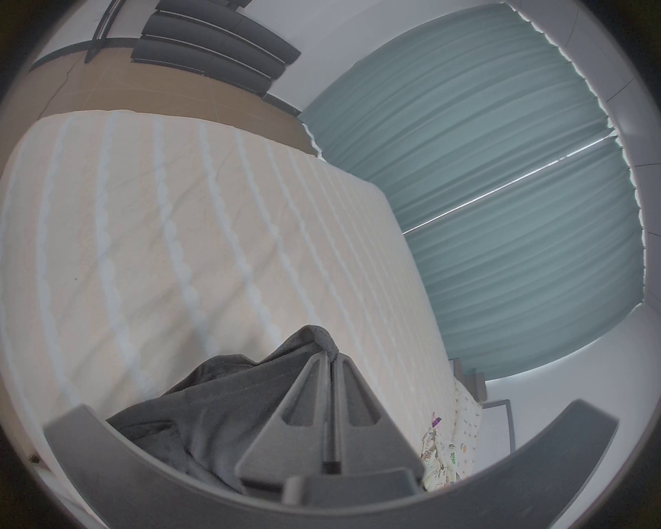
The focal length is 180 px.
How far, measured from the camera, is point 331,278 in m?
0.361

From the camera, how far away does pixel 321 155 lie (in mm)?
1710

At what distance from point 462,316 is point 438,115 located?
1689 millimetres

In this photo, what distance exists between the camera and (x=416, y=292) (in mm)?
897

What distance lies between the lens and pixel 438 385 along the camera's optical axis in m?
0.719

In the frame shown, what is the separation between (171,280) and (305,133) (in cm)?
228.0

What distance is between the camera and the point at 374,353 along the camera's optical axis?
38.4 centimetres

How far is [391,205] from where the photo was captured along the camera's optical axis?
1.451 metres

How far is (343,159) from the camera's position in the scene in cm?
159.0

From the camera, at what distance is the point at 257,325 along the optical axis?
208 millimetres

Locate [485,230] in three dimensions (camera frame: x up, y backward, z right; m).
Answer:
(0.259, -1.078, 1.172)

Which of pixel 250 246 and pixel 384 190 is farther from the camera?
pixel 384 190

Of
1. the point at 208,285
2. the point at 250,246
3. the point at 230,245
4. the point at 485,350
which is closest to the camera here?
the point at 208,285

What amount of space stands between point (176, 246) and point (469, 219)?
159.9 centimetres

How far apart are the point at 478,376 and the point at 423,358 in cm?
142.6

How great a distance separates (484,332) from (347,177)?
1707 millimetres

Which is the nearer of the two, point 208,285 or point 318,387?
point 318,387

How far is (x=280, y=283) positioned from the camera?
10.23 inches

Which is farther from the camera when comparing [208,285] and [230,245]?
[230,245]

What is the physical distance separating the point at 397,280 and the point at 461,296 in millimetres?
1050

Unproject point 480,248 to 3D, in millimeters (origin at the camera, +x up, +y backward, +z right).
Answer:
(121, -1129, 1163)

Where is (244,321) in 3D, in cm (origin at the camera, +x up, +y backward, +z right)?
(-6.9, -19.8, -10.3)

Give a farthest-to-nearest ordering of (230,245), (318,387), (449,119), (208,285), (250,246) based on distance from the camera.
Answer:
(449,119) > (250,246) > (230,245) > (208,285) > (318,387)
